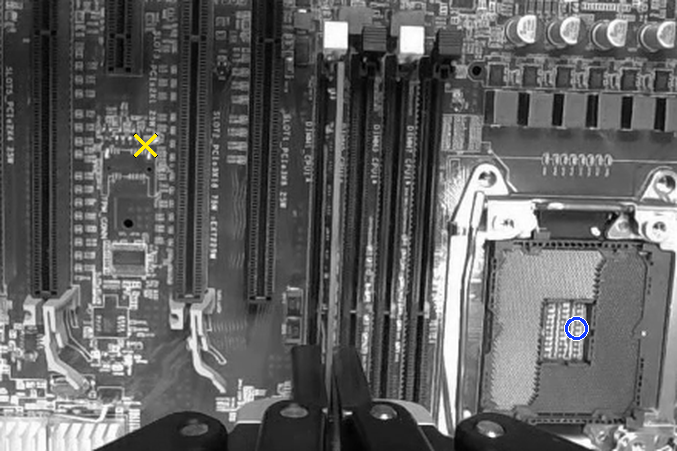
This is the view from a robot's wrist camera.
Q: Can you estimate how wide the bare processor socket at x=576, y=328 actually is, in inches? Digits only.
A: 1.9
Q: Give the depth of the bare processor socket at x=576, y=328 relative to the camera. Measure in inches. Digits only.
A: 7.5
